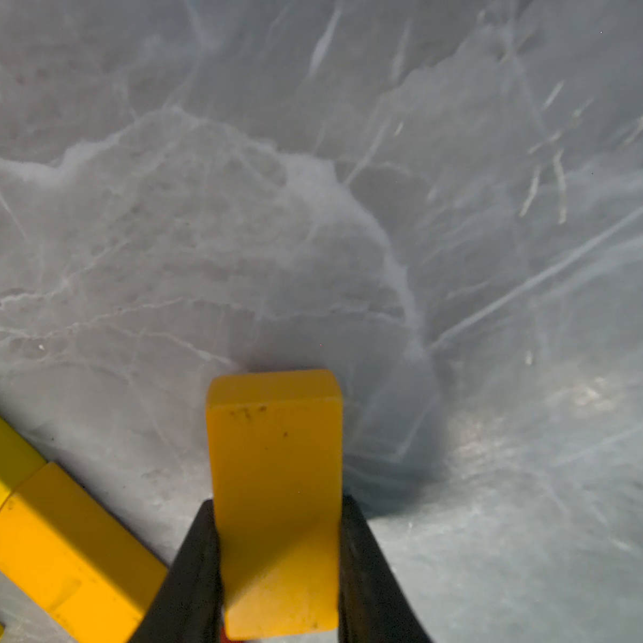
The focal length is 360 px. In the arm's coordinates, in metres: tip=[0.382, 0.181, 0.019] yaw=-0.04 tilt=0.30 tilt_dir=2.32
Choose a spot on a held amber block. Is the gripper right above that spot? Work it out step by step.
Held amber block: pixel (272, 446)
Where the gripper would land: (285, 519)
Error right in the picture ≈ 0.000 m
Error up in the picture ≈ 0.027 m
Picture right, in the arm's axes = (cos(yaw), sin(yaw)) = (cos(-0.04), sin(-0.04)) = (0.999, -0.040)
Picture up, in the arm's axes = (-sin(yaw), cos(yaw)) = (0.040, 0.999)
Move = error right × picture right + error up × picture up = 0.000 × (0.999, -0.040) + 0.027 × (0.040, 0.999) = (0.001, 0.027) m
Target = tip + move = (0.382, 0.181) + (0.001, 0.027) = (0.383, 0.208) m
Distance to move = √(0.001² + 0.027²) = 0.027 m
Lined up (within 0.02 m)? 0.027 ≥ 0.02, so no
